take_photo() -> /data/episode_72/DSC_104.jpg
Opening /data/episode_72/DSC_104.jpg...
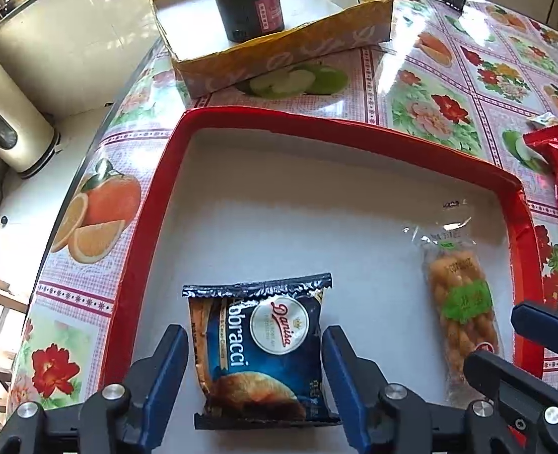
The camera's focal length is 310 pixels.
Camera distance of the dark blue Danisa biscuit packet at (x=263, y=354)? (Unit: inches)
Approx. 4.5 in
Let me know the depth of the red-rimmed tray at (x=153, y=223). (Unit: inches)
Approx. 5.2 in
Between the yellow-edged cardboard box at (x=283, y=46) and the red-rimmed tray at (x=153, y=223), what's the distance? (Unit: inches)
Approx. 6.2 in
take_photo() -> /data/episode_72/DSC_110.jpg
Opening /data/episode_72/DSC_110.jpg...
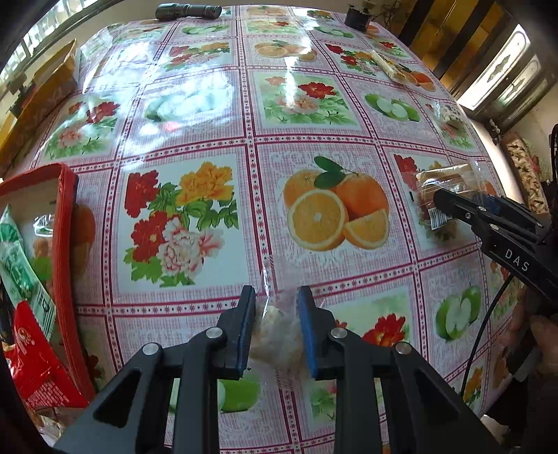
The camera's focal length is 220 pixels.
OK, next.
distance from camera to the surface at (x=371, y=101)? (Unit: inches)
Approx. 7.8 in
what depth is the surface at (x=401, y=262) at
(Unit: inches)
Approx. 5.8 in
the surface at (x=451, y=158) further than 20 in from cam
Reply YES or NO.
NO
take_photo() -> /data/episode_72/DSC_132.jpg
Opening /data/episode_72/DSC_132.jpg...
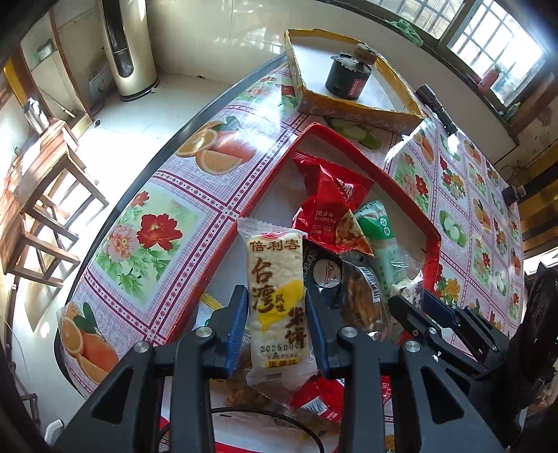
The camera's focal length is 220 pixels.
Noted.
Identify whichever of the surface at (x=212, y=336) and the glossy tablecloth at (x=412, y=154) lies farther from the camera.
The glossy tablecloth at (x=412, y=154)
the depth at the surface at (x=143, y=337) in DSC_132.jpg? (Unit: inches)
Approx. 5.4 in
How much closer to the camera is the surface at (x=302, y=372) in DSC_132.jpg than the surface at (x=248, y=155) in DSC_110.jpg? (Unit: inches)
1.5 in
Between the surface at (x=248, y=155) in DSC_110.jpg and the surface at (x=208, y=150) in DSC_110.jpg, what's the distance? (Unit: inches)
Approx. 1.3 in
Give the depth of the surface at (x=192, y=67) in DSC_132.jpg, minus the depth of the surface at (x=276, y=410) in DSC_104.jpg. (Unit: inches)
44.5 in
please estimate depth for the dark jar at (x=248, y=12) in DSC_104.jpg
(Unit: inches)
Approx. 8.7 in
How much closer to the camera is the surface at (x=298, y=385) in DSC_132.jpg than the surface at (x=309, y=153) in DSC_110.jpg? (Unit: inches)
1.4 in
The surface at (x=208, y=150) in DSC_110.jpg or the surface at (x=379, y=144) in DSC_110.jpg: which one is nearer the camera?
The surface at (x=208, y=150) in DSC_110.jpg
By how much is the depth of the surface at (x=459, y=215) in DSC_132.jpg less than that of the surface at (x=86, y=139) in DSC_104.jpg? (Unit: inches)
45.2 in
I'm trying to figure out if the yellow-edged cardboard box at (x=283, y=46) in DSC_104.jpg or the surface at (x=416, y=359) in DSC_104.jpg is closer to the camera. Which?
The surface at (x=416, y=359) in DSC_104.jpg
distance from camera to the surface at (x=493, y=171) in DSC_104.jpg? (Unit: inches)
Approx. 5.8 in
